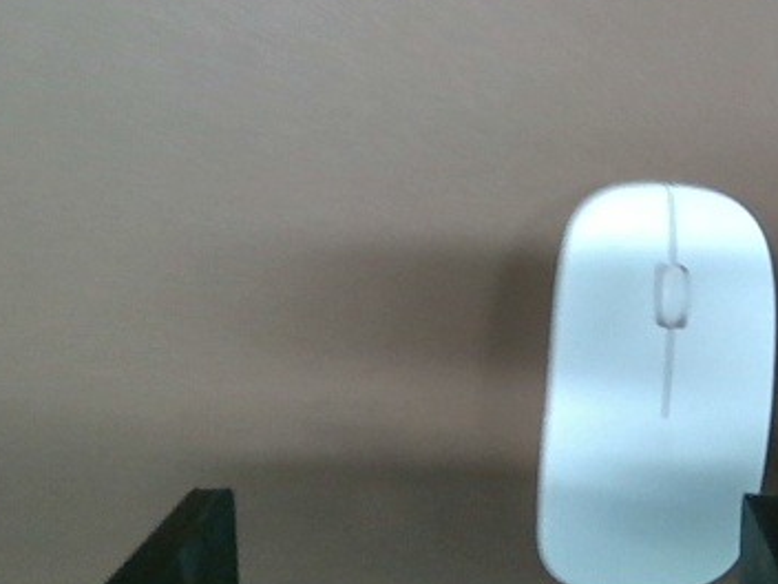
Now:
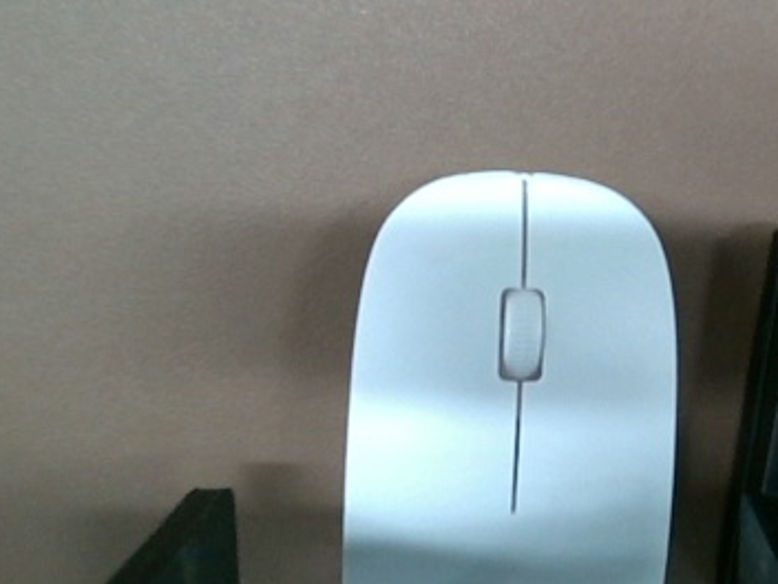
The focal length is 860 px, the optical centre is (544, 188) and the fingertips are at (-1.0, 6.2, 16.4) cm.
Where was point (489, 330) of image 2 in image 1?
[649, 294]
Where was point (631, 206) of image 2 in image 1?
[742, 210]
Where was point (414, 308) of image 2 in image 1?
[596, 282]
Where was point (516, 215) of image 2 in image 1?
[665, 214]
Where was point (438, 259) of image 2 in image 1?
[613, 245]
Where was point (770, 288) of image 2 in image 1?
out of view
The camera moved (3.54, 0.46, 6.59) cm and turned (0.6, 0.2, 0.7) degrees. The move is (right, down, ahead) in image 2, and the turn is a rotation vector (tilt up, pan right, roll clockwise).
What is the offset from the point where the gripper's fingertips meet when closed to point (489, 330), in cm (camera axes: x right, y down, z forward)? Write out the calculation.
Same point in image 1: (649, 294)
Lens distortion: small
Corrected for the turn = (649, 294) rotated by (-0.6, -0.2, -0.7) degrees = (647, 302)
Parallax in x = 647 − 489 = 158 px
Pixels from centre = 647 − 544 = 103 px
Depth = (focal length × move right − pixels from centre × move ahead) ÷ parallax = (860 × 3.54 − 103 × 6.59) ÷ 158 = (3044.4 − 678.77) ÷ 158 = 2365.63 ÷ 158 = 15.0 cm
Right of the camera = (x − centre x) × depth ÷ focal length = (489 − 544) × 15.0 ÷ 860 = -1.0 cm
Down from the camera = (y − centre y) × depth ÷ focal length = (330 − 188) × 15.0 ÷ 860 = 2.5 cm
Offset = (right, down, depth) − fingertips = (-1.0, 2.5, 15.0) − (-1.0, 6.2, 16.4) = (0.0, -3.7, -1.4) cm
Between the fingers? no
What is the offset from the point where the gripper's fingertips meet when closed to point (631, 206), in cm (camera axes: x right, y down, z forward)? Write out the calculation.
Same point in image 1: (742, 210)
Lens distortion: small
Corrected for the turn = (742, 210) rotated by (-0.6, -0.2, -0.7) degrees = (739, 217)
Parallax in x = 739 − 631 = 108 px
Pixels from centre = 739 − 544 = 195 px
Depth = (focal length × move right − pixels from centre × move ahead) ÷ parallax = (860 × 3.54 − 195 × 6.59) ÷ 108 = (3044.4 − 1285.05) ÷ 108 = 1759.35 ÷ 108 = 16.3 cm
Right of the camera = (x − centre x) × depth ÷ focal length = (631 − 544) × 16.3 ÷ 860 = 1.6 cm
Down from the camera = (y − centre y) × depth ÷ focal length = (206 − 188) × 16.3 ÷ 860 = 0.3 cm
Offset = (right, down, depth) − fingertips = (1.6, 0.3, 16.3) − (-1.0, 6.2, 16.4) = (2.6, -5.9, -0.1) cm
Between the fingers? no
